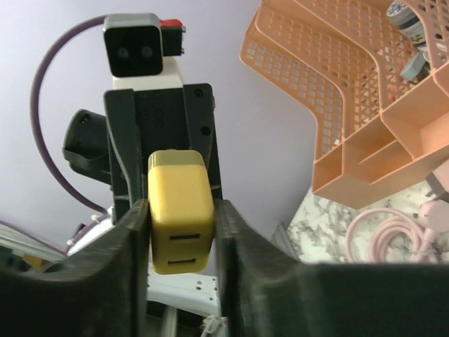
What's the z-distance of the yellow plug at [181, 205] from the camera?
The z-distance from the camera to the yellow plug at [181, 205] is 12.6 centimeters.
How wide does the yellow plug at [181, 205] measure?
For the yellow plug at [181, 205], the width is 2.5 centimeters.
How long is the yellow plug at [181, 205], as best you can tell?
Physically, the yellow plug at [181, 205] is about 5.6 centimeters in length.
